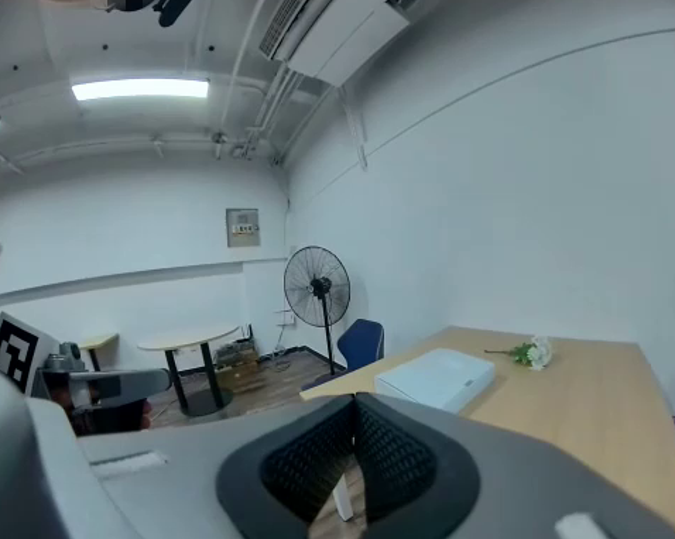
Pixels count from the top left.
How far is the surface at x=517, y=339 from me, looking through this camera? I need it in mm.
765

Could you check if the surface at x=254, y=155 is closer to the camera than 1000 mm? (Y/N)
N

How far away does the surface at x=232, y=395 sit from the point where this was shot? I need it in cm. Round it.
190

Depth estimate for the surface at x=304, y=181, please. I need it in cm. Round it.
278

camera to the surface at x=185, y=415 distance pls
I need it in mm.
1523

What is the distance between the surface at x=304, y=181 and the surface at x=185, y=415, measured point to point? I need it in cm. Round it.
299

